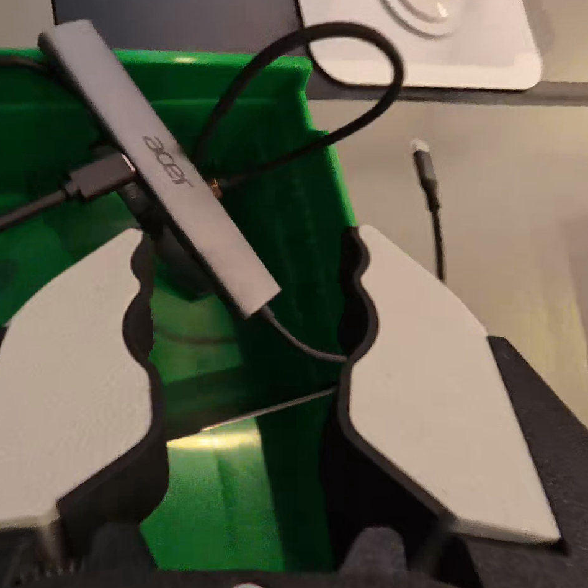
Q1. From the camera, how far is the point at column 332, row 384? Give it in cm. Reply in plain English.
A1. Measured from the camera, the point at column 332, row 384 is 23.6 cm away.

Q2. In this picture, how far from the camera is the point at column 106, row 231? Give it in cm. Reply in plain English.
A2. The camera is separated from the point at column 106, row 231 by 26.6 cm.

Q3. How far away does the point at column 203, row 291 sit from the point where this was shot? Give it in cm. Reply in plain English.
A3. The camera sees the point at column 203, row 291 at a depth of 27.3 cm.

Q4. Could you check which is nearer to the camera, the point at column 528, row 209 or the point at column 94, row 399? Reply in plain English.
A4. The nearer to the camera, of the point at column 528, row 209 and the point at column 94, row 399, is the point at column 94, row 399.

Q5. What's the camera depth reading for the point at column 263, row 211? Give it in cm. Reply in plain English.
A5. Along the camera's viewing axis, the point at column 263, row 211 is 26.4 cm out.

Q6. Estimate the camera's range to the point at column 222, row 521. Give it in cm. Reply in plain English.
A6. Seen from the camera, the point at column 222, row 521 lies at a depth of 26.6 cm.

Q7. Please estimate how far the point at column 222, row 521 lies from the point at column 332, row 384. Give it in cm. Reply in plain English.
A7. distance from the point at column 222, row 521 to the point at column 332, row 384 is roughly 9.9 cm

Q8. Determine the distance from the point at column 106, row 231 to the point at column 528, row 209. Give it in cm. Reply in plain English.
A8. The straight-line distance between the point at column 106, row 231 and the point at column 528, row 209 is 32.0 cm.

